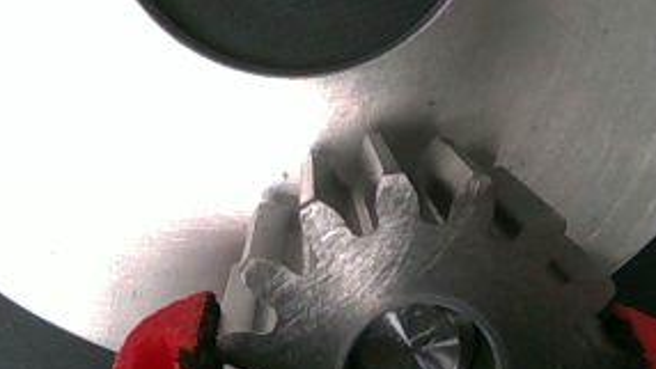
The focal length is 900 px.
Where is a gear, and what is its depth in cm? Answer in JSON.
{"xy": [427, 347], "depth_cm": 9.4}
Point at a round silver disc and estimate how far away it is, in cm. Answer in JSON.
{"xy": [90, 163], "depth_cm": 11.9}
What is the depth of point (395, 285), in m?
0.088
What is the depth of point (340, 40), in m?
0.123
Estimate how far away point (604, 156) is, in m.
0.122
